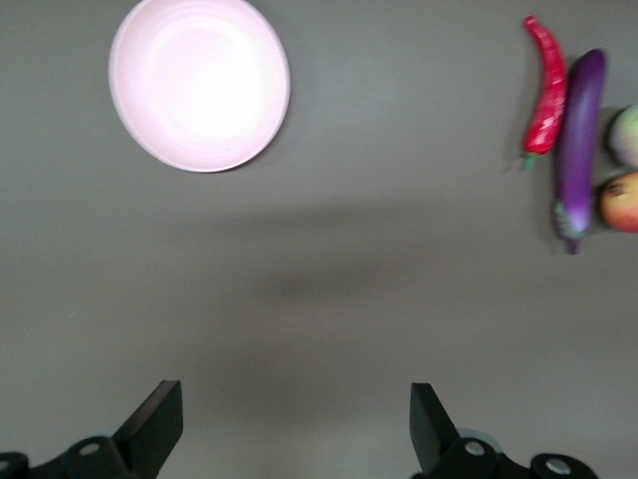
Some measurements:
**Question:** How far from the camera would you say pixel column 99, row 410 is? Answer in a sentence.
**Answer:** The depth is 55.5 centimeters.

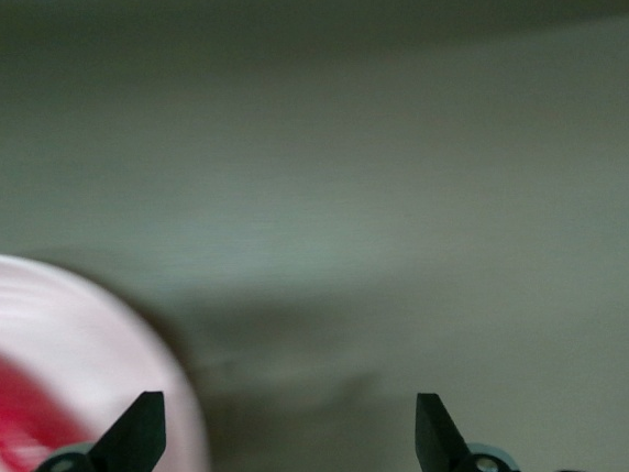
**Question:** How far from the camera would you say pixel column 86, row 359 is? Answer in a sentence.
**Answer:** The depth is 19.5 centimeters.

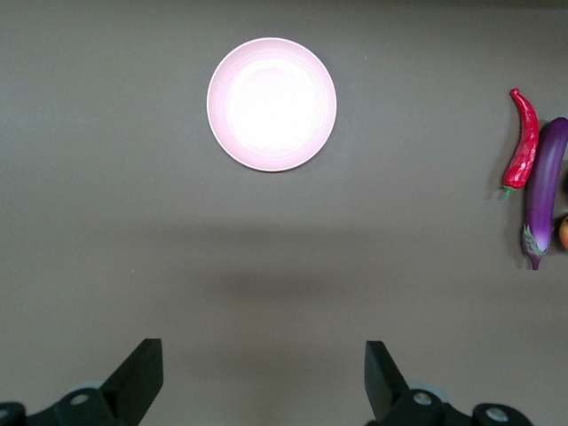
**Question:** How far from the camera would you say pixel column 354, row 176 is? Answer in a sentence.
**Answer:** The depth is 56.5 centimeters.

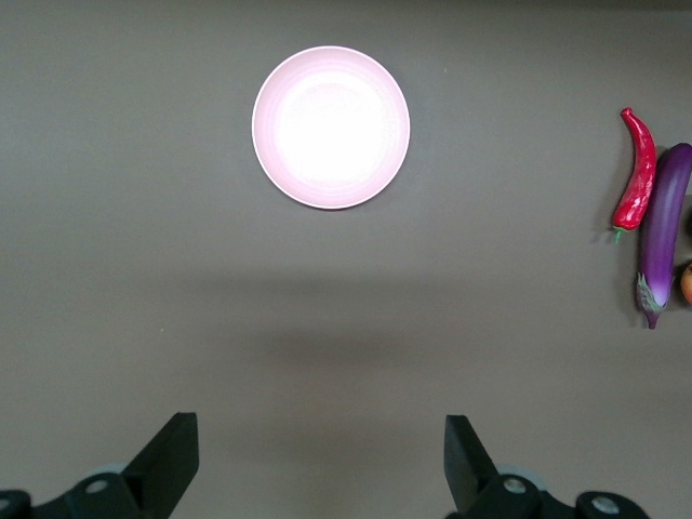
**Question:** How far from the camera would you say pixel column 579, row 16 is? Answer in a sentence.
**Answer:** The depth is 53.4 centimeters.

